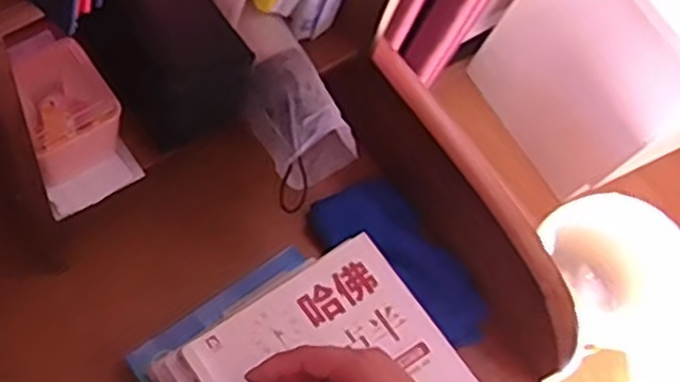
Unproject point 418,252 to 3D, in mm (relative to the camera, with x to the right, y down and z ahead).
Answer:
(67, 58, 687)

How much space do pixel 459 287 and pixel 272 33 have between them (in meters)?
0.281

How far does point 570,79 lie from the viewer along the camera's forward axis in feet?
5.113

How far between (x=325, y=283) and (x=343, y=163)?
0.100 m

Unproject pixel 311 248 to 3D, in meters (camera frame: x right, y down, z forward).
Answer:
(-0.030, 0.056, 0.705)

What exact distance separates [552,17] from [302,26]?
1.005 m

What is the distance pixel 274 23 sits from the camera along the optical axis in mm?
576

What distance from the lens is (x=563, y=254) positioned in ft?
4.922

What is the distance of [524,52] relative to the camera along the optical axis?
1632 millimetres

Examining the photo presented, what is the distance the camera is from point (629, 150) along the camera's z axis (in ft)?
5.082

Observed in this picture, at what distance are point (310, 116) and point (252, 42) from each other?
78 millimetres

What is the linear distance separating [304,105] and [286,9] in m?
0.089

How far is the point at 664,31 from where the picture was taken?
1.343 metres

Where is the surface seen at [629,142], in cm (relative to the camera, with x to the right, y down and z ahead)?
(51.2, -7.9, 152.2)

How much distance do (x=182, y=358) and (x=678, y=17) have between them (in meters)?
1.107

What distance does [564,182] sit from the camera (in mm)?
1706

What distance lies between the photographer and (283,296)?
0.538 metres

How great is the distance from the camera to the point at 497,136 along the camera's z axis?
176.1 centimetres
